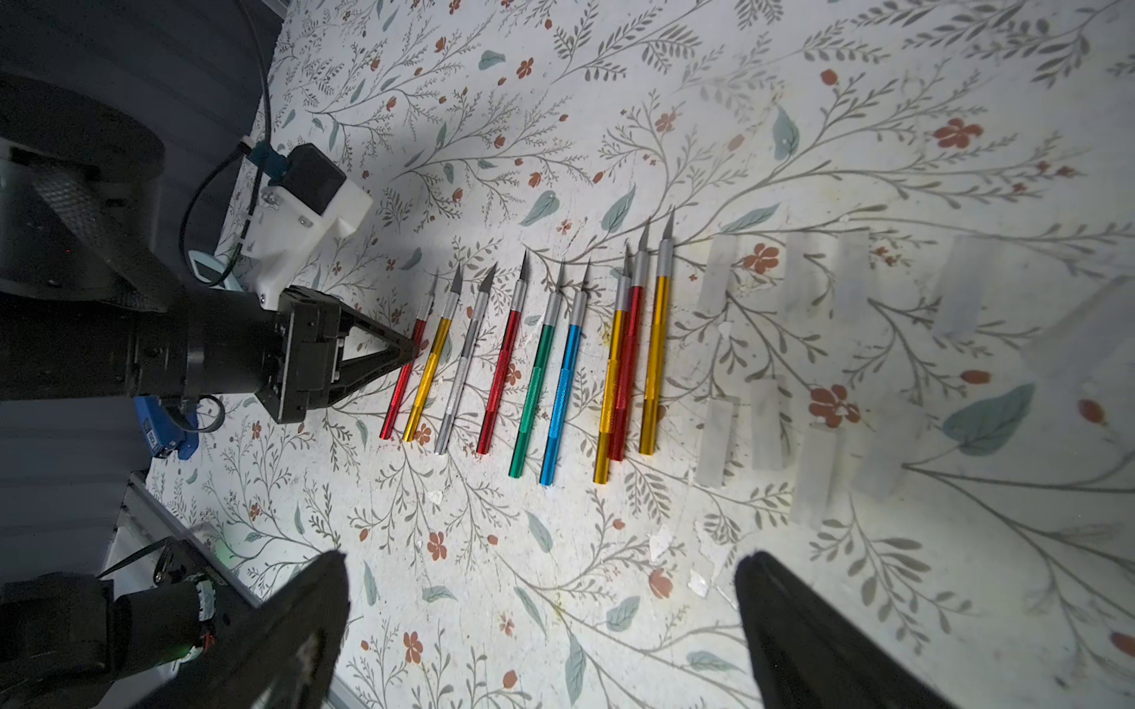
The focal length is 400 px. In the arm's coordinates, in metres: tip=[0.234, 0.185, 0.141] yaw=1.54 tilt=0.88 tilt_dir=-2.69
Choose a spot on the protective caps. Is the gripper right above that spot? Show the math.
Protective caps: pixel (716, 441)
Going straight down, the gripper lands at: (675, 521)
Error right in the picture ~ 0.025 m
Error up in the picture ~ 0.037 m
Picture right, in the arm's axes = (cos(yaw), sin(yaw)) = (cos(1.54), sin(1.54)) = (0.031, 1.000)
Picture up, in the arm's axes = (-sin(yaw), cos(yaw)) = (-1.000, 0.031)
Move = error right * picture right + error up * picture up = 0.025 * (0.031, 1.000) + 0.037 * (-1.000, 0.031) = (-0.036, 0.026) m
Target = tip + move = (0.234, 0.185) + (-0.036, 0.026) = (0.198, 0.211) m
Length of the move = sqrt((-0.036)**2 + 0.026**2) = 0.044 m
Lined up (within 0.02 m)? 0.044 >= 0.02, so no
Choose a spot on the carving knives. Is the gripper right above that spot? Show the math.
Carving knives: pixel (536, 379)
Going straight down, the gripper lands at: (675, 521)
Error right in the picture ~ -0.078 m
Error up in the picture ~ 0.076 m
Picture right, in the arm's axes = (cos(yaw), sin(yaw)) = (cos(1.54), sin(1.54)) = (0.031, 1.000)
Picture up, in the arm's axes = (-sin(yaw), cos(yaw)) = (-1.000, 0.031)
Move = error right * picture right + error up * picture up = -0.078 * (0.031, 1.000) + 0.076 * (-1.000, 0.031) = (-0.078, -0.076) m
Target = tip + move = (0.234, 0.185) + (-0.078, -0.076) = (0.156, 0.109) m
Length of the move = sqrt((-0.078)**2 + (-0.076)**2) = 0.109 m
Lined up (within 0.02 m)? 0.109 >= 0.02, so no
